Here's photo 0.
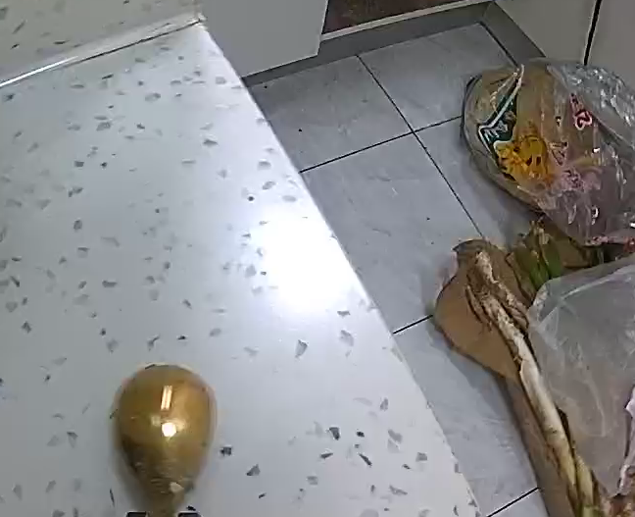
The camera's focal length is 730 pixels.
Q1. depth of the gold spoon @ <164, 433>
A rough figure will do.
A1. 150 millimeters.

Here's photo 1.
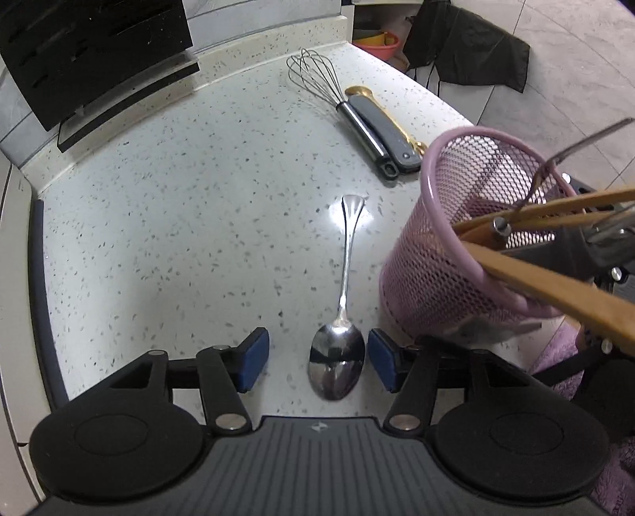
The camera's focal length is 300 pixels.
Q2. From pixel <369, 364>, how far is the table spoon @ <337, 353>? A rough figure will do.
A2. Looks like 21 millimeters.

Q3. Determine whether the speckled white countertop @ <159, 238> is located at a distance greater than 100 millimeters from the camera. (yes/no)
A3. Yes

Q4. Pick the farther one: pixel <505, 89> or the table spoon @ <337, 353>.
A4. Pixel <505, 89> is further.

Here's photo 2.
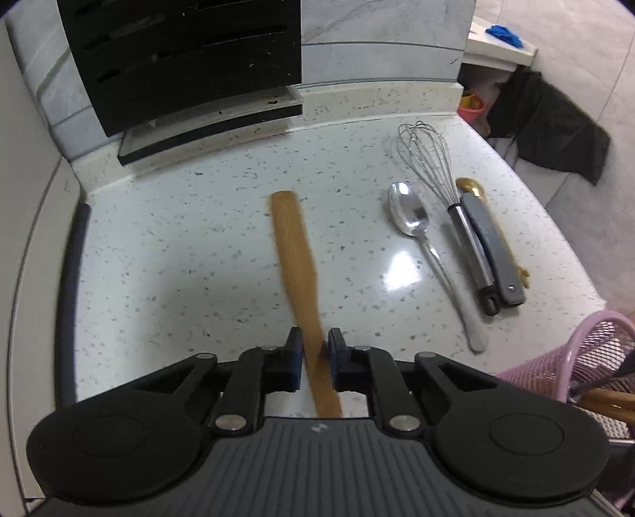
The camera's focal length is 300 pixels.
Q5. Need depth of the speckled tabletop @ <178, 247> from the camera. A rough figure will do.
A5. Somewhere near 202 millimeters.

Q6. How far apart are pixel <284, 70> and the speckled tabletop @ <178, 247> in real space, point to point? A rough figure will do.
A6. Around 152 millimeters, point to point.

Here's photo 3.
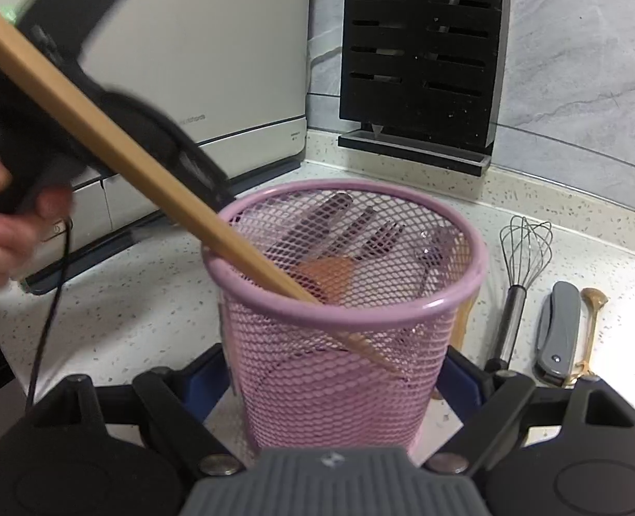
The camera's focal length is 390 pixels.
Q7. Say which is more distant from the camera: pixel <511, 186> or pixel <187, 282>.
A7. Pixel <511, 186> is more distant.

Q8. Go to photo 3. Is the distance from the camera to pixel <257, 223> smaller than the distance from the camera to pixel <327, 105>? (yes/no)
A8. Yes

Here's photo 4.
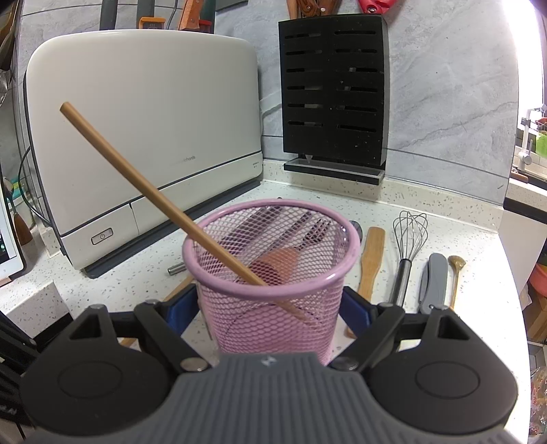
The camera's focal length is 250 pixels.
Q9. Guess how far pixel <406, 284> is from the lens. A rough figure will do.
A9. About 200 millimeters.

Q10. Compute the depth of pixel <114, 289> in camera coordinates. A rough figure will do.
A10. 228 millimeters, roughly.

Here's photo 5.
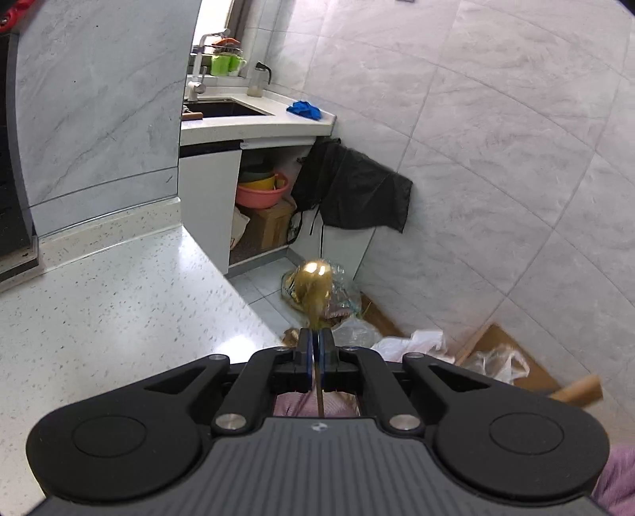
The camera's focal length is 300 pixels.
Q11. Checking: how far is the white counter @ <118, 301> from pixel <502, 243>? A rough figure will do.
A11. Looks like 1008 millimeters.

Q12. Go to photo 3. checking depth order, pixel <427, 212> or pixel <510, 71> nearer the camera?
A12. Pixel <427, 212> is closest.

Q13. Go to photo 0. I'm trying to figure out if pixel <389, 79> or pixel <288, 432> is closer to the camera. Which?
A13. Going with pixel <288, 432>.

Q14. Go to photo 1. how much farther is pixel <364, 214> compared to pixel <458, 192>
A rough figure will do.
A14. Looks like 59 millimeters.

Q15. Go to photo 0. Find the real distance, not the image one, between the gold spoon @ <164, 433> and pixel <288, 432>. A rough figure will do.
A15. That's roughly 31 millimeters.

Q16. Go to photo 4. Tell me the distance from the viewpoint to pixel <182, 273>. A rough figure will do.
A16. 251 millimeters or so.

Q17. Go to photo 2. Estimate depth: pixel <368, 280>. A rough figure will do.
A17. About 191 millimeters.

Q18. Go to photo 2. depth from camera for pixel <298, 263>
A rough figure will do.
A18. Roughly 194 millimeters.

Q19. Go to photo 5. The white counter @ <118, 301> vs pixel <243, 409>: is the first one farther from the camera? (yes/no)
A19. Yes

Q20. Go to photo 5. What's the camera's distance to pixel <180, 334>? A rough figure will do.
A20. I'd estimate 263 millimeters.

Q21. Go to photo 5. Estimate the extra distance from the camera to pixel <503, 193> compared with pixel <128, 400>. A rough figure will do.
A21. Around 726 millimeters, I think.

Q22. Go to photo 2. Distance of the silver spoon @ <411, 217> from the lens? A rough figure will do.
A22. About 205 millimeters.

